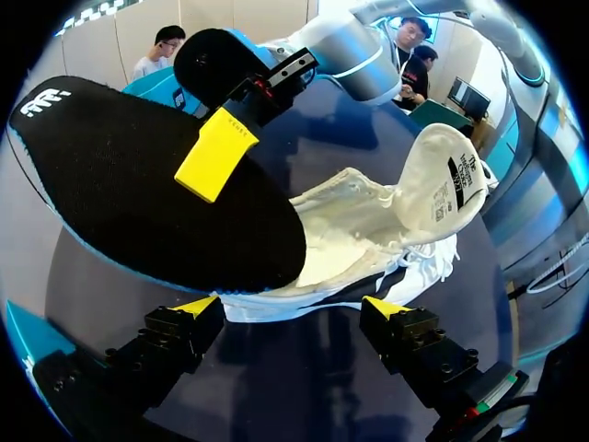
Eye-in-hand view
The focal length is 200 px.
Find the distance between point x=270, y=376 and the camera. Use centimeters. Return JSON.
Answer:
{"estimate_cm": 14.7}
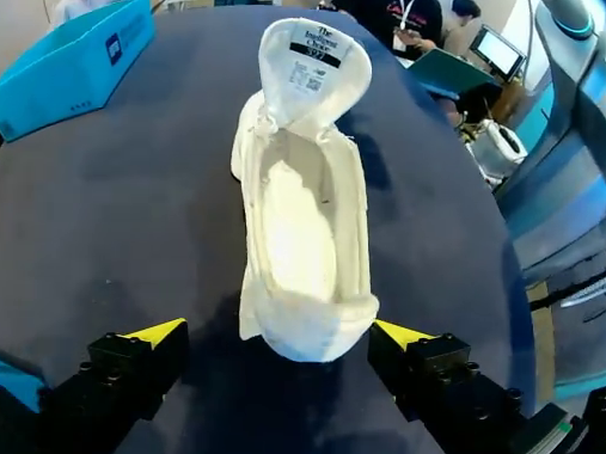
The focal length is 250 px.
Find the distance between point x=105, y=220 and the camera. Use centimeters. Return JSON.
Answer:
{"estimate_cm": 21.1}
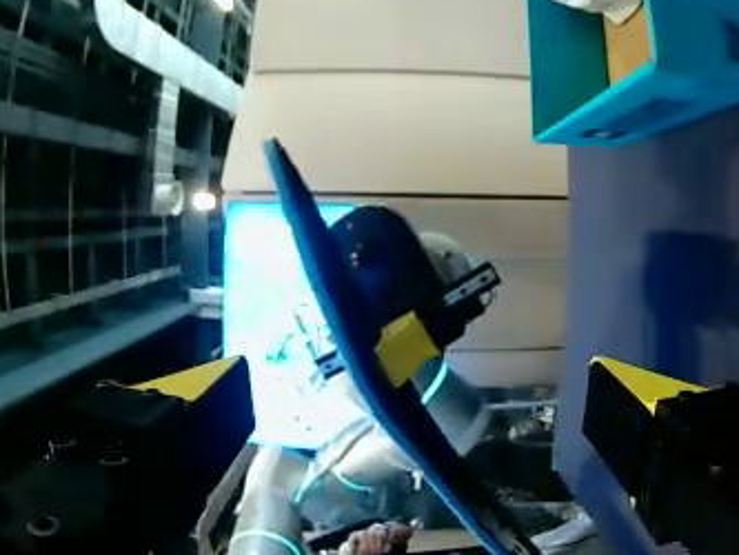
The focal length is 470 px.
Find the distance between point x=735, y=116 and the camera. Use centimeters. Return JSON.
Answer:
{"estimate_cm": 33.7}
